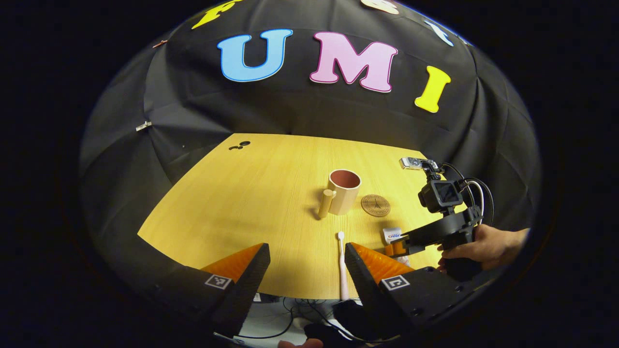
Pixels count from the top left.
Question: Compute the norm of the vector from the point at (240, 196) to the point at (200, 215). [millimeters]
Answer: 128 mm

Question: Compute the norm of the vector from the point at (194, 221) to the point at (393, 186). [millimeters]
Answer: 618 mm

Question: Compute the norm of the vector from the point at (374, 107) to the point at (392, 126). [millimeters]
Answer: 150 mm

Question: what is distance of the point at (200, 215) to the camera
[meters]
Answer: 0.319 m

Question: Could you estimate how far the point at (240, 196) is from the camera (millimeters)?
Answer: 393 mm

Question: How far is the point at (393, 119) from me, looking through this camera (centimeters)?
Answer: 60.9 cm

